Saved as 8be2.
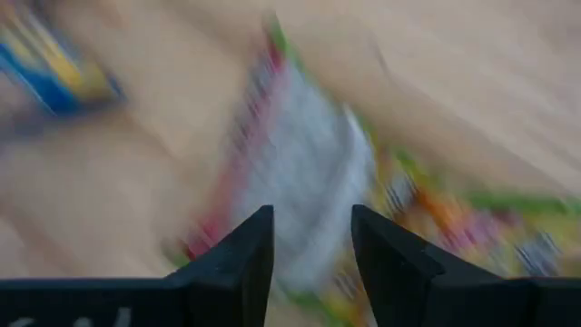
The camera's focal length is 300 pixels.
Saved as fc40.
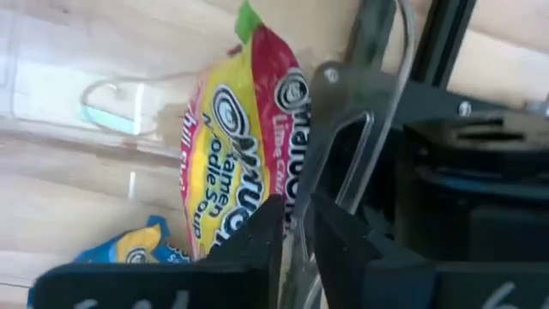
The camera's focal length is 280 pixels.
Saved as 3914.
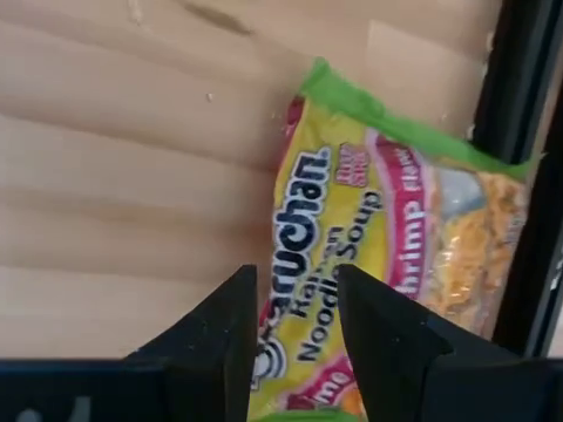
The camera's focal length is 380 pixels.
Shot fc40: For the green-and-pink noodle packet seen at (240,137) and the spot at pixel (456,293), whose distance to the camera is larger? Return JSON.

{"answer": "green-and-pink noodle packet seen at (240,137)"}

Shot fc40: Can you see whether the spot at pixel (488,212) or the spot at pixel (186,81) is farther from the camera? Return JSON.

{"answer": "spot at pixel (186,81)"}

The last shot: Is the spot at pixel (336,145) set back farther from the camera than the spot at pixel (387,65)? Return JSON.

{"answer": false}

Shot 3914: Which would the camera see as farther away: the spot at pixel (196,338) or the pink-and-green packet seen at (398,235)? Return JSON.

{"answer": "pink-and-green packet seen at (398,235)"}

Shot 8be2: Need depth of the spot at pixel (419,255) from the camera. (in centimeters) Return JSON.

{"answer_cm": 6.7}

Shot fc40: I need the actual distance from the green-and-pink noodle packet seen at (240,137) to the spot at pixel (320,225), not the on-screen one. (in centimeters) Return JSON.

{"answer_cm": 5.6}

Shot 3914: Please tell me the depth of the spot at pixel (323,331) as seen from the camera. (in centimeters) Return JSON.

{"answer_cm": 14.7}

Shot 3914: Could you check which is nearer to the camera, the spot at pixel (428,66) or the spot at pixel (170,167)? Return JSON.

{"answer": "spot at pixel (170,167)"}

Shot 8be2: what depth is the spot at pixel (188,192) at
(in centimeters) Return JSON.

{"answer_cm": 27.1}

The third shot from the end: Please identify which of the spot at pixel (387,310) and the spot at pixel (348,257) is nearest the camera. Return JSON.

{"answer": "spot at pixel (387,310)"}

